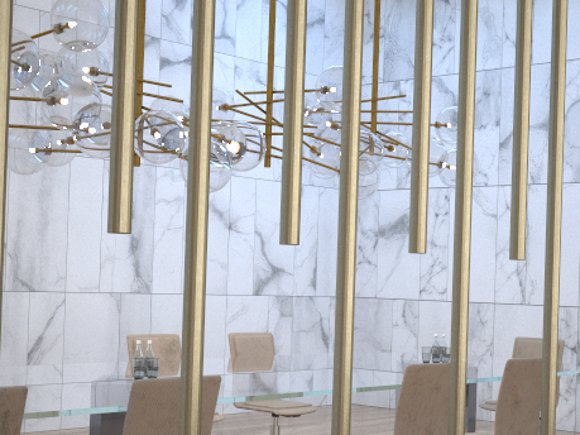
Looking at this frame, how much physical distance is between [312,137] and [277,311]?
5.30m

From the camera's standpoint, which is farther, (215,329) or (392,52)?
(392,52)

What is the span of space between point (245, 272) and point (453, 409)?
10448mm

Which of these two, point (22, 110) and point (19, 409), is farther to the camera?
point (22, 110)

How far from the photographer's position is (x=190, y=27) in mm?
11431

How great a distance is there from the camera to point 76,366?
7178mm

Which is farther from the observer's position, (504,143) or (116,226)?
(504,143)

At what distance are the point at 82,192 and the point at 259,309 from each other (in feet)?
8.43

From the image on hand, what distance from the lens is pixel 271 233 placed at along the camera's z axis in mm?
12208

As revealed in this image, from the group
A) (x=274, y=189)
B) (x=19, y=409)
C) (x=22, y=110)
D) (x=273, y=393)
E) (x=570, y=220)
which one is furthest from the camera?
(x=274, y=189)

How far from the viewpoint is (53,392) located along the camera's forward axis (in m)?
5.55

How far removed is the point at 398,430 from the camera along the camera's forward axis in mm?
6026

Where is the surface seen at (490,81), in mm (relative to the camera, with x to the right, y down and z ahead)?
(2156, -1454, 12003)

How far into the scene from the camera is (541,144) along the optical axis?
37.8 ft

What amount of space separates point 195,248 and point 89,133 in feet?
15.1

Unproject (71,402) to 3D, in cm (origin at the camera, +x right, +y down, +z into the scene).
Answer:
(-100, 85, 513)

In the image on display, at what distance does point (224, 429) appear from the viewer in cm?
1054

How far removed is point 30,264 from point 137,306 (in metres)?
1.25

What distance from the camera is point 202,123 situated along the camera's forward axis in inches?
46.2

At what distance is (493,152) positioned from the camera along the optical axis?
1192 cm

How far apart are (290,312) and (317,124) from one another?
5326mm

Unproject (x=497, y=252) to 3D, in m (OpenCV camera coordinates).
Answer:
(2.20, 0.37, 11.80)

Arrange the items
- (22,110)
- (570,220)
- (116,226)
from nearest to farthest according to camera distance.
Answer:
(116,226) < (22,110) < (570,220)
